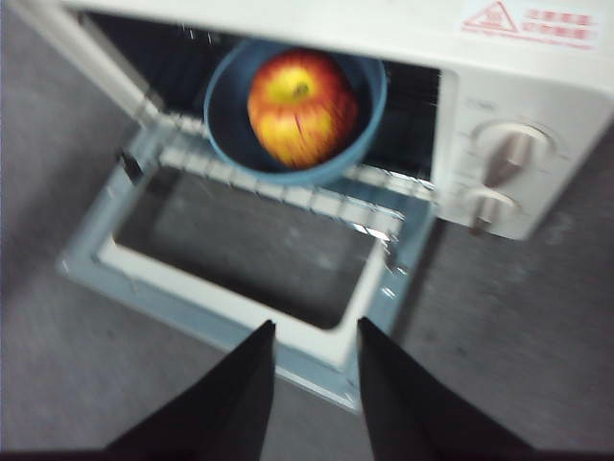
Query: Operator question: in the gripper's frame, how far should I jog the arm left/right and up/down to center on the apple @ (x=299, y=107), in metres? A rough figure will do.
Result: Left 0.01 m, then up 0.04 m
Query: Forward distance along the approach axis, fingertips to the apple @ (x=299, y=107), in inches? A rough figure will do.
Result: 7 in
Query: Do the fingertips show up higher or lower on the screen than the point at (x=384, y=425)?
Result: Higher
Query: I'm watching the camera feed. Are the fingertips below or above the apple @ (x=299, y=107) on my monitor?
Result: Below
